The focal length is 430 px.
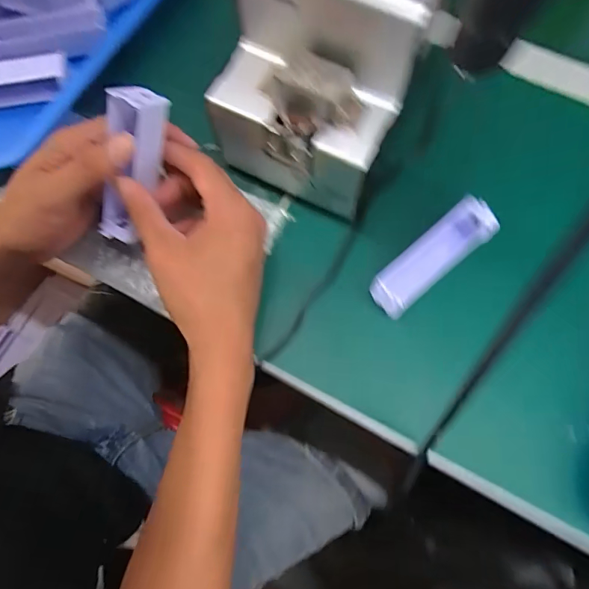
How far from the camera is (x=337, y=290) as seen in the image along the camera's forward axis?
0.33 meters

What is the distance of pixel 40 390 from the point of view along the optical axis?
486 millimetres

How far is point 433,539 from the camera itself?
461 millimetres

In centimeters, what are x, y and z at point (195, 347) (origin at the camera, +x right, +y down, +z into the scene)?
(-6.2, 3.3, 26.5)

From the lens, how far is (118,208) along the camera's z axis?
319mm

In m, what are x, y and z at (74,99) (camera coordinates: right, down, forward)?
(-0.221, -0.196, 0.428)

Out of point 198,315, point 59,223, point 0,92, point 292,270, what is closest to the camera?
point 198,315

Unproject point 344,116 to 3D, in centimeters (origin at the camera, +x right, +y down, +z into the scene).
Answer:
(3.2, -11.4, 27.4)

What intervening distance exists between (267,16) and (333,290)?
193 millimetres

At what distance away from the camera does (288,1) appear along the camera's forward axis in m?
0.26

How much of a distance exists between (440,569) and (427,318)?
302 millimetres

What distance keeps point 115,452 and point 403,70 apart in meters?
0.43

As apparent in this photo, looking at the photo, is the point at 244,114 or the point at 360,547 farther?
the point at 360,547

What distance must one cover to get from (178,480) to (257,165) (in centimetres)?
23.7

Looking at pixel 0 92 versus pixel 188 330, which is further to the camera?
pixel 0 92

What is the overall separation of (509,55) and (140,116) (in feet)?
1.20

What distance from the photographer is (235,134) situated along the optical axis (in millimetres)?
311

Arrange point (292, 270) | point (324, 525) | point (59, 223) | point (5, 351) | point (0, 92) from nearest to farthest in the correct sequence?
1. point (59, 223)
2. point (292, 270)
3. point (0, 92)
4. point (324, 525)
5. point (5, 351)

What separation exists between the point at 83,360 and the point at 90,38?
0.34 m

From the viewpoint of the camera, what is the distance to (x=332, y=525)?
1.556ft

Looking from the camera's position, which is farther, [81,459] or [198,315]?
[81,459]

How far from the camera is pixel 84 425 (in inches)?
17.91

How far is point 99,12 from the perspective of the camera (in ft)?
1.33
